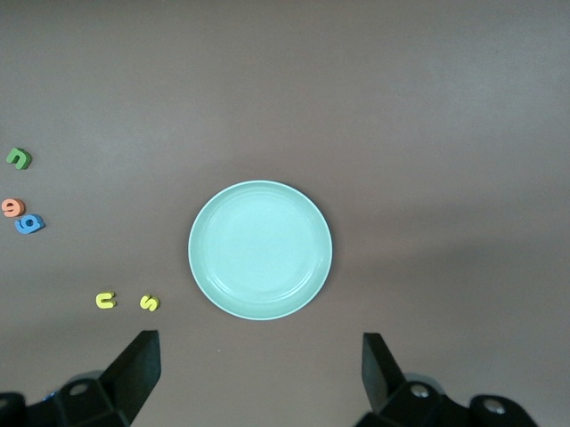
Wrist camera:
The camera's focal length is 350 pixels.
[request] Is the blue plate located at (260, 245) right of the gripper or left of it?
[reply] left
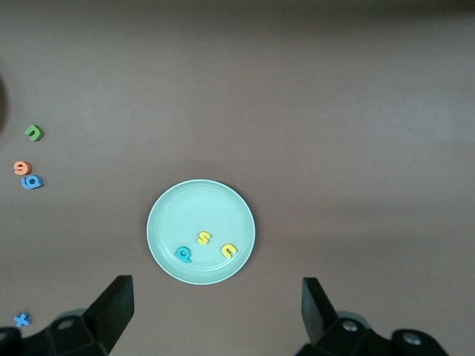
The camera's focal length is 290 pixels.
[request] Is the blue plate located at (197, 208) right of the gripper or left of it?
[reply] left
